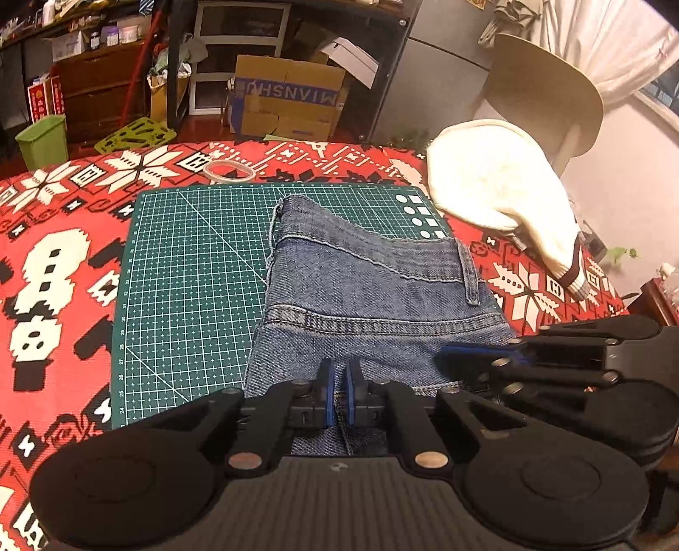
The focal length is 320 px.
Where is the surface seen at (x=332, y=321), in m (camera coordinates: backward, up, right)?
(-0.159, -0.013, -0.004)

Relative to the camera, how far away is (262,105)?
3.912 ft

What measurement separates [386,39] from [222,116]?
878 mm

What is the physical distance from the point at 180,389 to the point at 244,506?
0.132 meters

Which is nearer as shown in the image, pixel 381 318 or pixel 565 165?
pixel 381 318

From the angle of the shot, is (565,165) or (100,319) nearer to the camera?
(100,319)

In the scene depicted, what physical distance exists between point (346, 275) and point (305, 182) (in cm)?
16.1

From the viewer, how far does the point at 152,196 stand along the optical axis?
23.9cm

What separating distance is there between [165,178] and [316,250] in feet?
0.652

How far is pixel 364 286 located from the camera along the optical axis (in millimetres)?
183

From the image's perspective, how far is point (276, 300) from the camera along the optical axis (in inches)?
6.10

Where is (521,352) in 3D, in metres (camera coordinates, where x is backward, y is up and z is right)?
(-0.162, -0.033, 0.106)

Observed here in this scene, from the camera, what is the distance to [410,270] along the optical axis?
213mm

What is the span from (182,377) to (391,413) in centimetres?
12.8

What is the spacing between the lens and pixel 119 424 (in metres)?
0.132

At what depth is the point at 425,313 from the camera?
194 millimetres

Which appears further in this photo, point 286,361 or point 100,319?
point 100,319

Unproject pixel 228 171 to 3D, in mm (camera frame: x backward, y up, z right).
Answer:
(-292, 127, -113)

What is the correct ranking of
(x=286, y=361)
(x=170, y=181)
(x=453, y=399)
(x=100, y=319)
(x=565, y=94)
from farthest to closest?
(x=565, y=94) > (x=170, y=181) > (x=100, y=319) > (x=286, y=361) > (x=453, y=399)

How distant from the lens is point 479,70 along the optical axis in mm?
1139

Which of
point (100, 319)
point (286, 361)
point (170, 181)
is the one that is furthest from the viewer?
point (170, 181)

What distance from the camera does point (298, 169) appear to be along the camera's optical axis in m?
0.320

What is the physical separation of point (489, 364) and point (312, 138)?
1.447m
